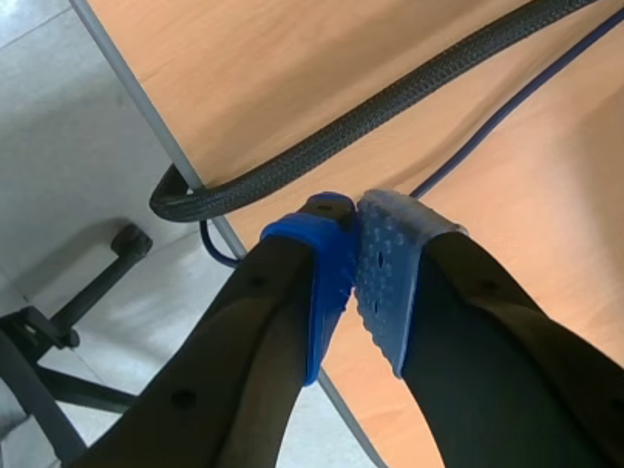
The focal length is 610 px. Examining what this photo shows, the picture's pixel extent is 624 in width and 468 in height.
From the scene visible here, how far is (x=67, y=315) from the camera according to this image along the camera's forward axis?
980 mm

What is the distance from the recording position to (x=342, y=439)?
57.83 inches

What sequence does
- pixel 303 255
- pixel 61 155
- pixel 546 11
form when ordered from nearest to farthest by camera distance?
pixel 303 255 → pixel 546 11 → pixel 61 155

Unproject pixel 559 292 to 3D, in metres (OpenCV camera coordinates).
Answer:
(0.153, 0.036, 0.380)

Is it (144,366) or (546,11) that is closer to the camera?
(546,11)

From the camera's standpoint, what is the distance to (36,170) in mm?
1055

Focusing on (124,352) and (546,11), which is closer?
(546,11)

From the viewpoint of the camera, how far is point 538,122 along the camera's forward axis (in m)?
0.322

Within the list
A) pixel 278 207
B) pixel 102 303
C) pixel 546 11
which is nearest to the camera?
pixel 546 11

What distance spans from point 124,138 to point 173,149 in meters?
0.791

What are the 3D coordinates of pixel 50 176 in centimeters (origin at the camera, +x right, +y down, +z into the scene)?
(-46.5, -10.2, 106.3)

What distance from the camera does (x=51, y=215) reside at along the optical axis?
1100 mm

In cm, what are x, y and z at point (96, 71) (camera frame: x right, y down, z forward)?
(-35.8, -26.9, 98.5)

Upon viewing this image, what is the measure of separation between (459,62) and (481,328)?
21.0cm

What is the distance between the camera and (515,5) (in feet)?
0.950

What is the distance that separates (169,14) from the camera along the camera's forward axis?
275 millimetres

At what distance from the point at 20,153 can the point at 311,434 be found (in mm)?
897

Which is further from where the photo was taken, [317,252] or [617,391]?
[317,252]

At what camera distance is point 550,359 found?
0.242 ft

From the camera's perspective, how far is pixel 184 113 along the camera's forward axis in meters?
0.298

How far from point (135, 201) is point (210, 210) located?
0.844 m

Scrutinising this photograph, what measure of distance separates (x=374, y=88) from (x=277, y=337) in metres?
0.235

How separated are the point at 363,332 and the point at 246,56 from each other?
183 mm
